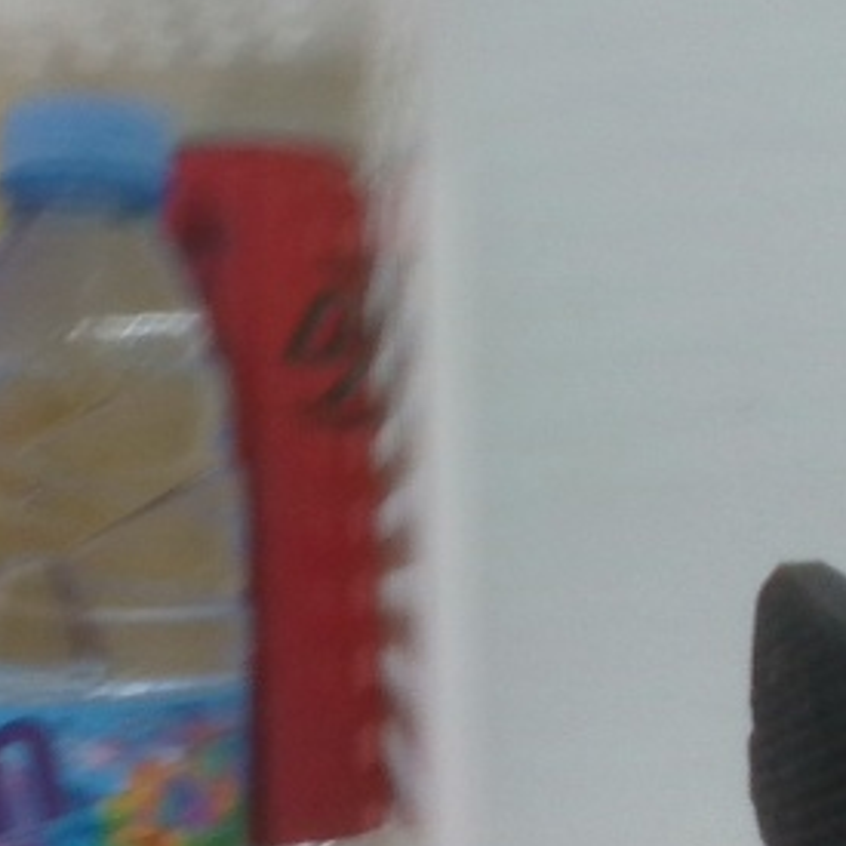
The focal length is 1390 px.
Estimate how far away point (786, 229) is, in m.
0.338
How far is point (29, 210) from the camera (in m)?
0.249
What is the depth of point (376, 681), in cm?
29.2
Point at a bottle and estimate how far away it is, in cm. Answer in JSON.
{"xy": [66, 536], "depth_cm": 23.4}
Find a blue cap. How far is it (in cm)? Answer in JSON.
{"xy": [87, 143], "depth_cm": 24.7}
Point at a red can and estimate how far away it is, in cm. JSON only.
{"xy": [266, 207], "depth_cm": 30.0}
